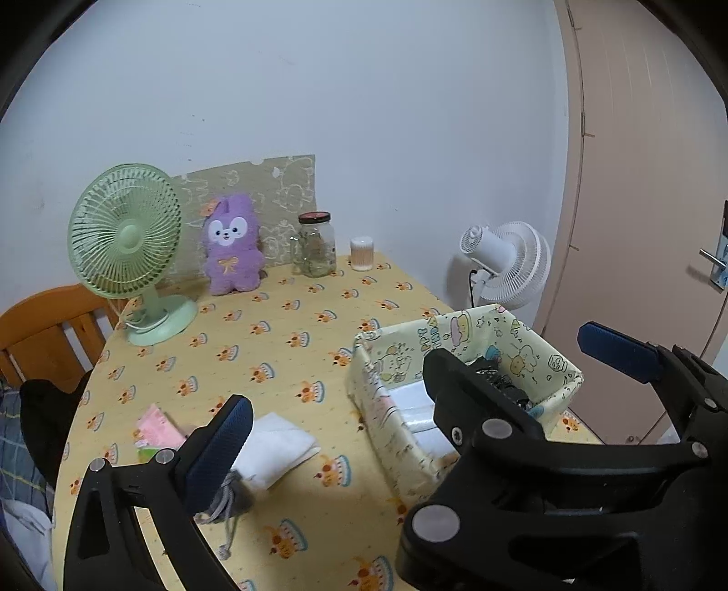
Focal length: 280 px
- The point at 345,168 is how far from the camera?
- roughly 63.1 centimetres
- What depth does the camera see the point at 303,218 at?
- roughly 56.4 centimetres
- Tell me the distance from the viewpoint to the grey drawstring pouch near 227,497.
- roughly 18.0 centimetres
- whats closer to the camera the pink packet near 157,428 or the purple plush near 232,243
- the pink packet
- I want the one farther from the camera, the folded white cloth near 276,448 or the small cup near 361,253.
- the small cup
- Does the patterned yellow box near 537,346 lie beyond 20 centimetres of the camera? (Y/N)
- Y
